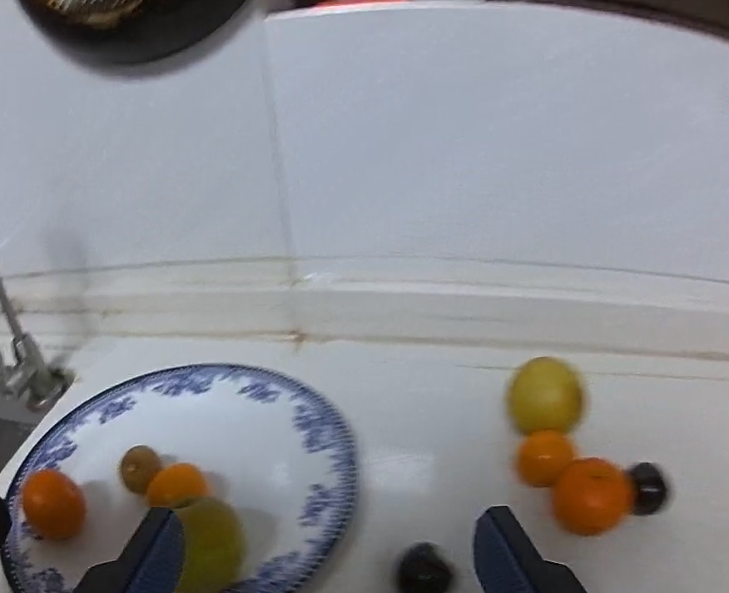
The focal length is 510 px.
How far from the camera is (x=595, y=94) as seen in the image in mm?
297

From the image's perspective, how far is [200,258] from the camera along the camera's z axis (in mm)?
402

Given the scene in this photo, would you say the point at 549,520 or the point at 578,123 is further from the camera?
the point at 578,123

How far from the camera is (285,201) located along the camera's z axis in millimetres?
368

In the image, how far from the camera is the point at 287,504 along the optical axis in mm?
248

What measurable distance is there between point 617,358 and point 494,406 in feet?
0.389

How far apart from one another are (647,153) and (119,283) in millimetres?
435

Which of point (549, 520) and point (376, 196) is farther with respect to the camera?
point (376, 196)

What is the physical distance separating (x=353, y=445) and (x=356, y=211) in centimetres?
16.9

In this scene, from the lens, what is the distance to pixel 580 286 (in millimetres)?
359

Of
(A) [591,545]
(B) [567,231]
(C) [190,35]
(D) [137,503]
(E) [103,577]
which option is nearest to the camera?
(E) [103,577]

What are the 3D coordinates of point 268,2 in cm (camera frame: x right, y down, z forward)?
(-6.1, -20.6, 30.9)

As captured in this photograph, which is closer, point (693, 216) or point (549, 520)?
point (549, 520)

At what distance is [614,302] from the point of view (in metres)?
0.349

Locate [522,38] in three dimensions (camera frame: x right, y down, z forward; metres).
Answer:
(0.101, -0.167, 0.289)

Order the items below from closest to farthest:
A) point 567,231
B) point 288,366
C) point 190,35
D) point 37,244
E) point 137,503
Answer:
point 137,503
point 190,35
point 567,231
point 288,366
point 37,244

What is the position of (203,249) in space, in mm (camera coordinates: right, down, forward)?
(-128, -40, 397)

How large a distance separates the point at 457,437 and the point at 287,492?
0.354 feet

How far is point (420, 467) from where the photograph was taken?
27.8 centimetres

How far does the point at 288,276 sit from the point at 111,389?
0.522 feet

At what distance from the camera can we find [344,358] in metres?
0.376

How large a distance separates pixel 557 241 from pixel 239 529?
0.926 feet

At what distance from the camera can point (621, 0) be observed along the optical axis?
31.4 cm
